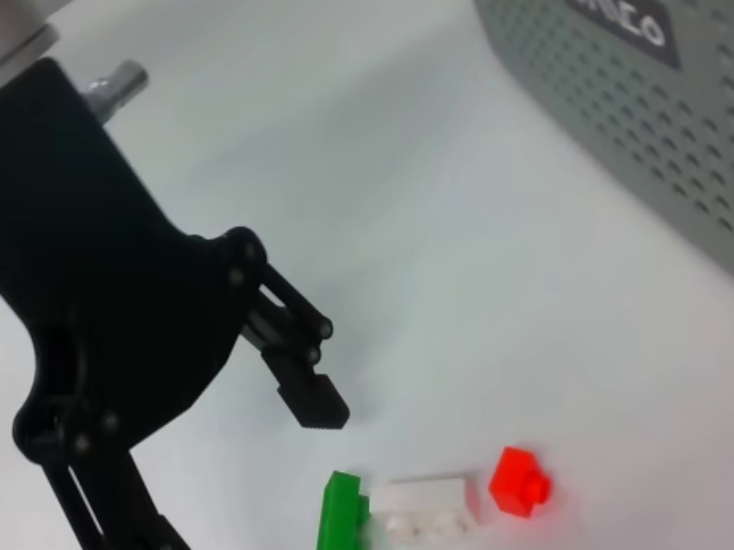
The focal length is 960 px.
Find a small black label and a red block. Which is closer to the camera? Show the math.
Small black label: at (626, 13), depth ≈ 26.1 cm
Red block: at (520, 485), depth ≈ 29.1 cm
Depths: 26.1 < 29.1
Closer: small black label
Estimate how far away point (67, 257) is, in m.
0.233
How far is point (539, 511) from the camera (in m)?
0.297
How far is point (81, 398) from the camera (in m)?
0.238
